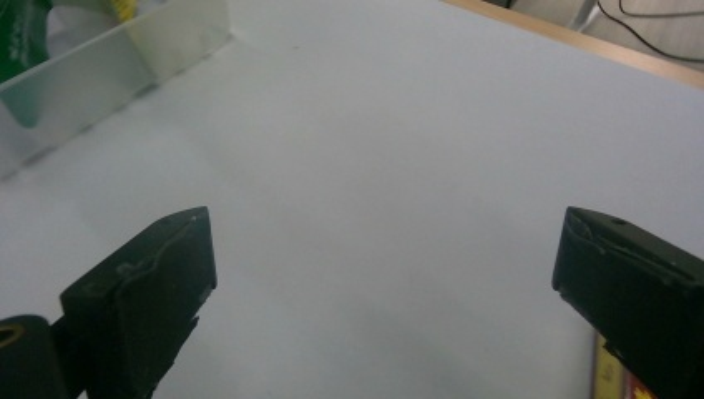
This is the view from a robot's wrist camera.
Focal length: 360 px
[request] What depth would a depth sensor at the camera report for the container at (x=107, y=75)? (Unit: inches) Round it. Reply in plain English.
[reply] 9 in, roughly.
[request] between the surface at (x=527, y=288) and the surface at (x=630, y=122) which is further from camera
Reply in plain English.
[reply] The surface at (x=630, y=122) lies farther out.
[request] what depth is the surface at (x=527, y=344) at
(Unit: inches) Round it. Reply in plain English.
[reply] Maybe 6 in.
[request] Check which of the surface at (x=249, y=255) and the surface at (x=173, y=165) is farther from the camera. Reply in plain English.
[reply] It would be the surface at (x=173, y=165).
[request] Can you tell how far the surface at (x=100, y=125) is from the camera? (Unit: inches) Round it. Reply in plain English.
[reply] Roughly 9 in from the viewpoint.
